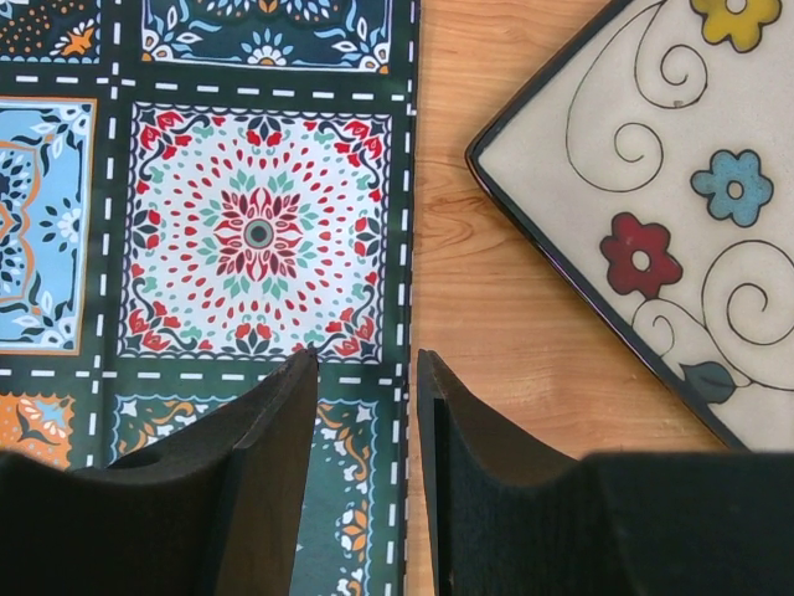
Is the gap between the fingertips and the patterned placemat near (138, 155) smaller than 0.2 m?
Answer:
yes
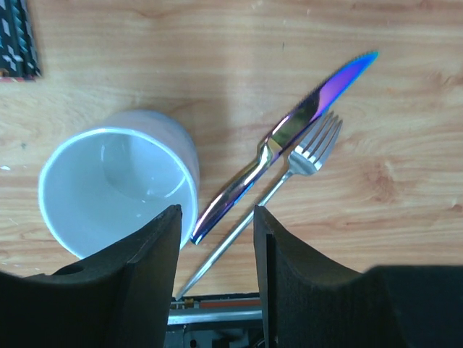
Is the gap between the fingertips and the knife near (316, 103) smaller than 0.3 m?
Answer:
yes
